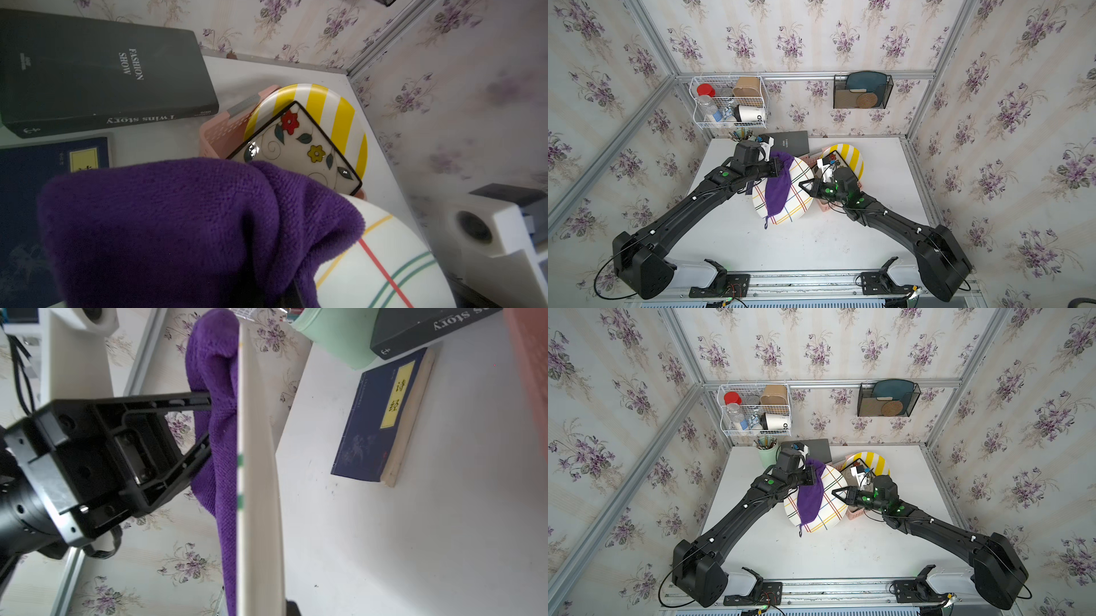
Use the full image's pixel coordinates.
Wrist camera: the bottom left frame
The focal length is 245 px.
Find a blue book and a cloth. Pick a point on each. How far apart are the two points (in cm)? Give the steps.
Blue book: at (380, 420), depth: about 37.9 cm
Cloth: at (222, 447), depth: about 13.8 cm
Offset across the image: about 21.1 cm
Depth offset = 37.9 - 13.8 = 24.1 cm
Distance = sqrt(offset across the image^2 + depth offset^2) = sqrt(21.1^2 + 24.1^2) = 32.0 cm
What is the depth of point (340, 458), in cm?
44.3
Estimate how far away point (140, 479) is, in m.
0.137
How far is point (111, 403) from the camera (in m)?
0.131
